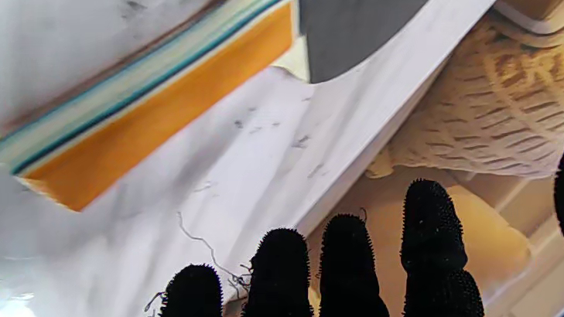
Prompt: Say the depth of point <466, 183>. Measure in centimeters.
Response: 45.0 cm

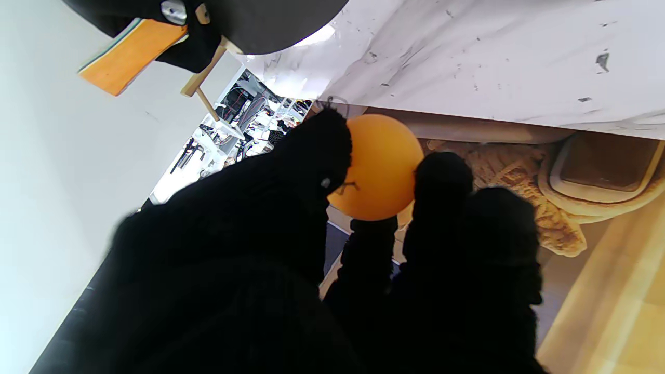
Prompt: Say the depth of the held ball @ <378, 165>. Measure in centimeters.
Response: 11.2 cm

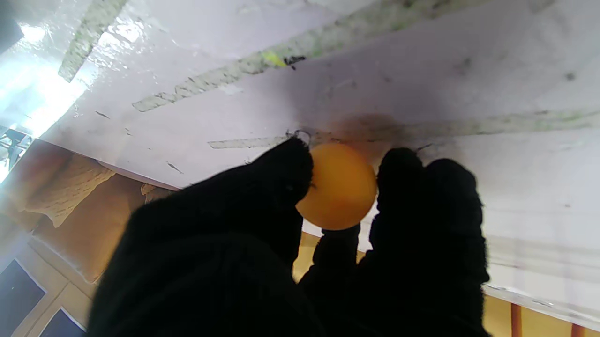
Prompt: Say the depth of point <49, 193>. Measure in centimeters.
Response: 70.0 cm

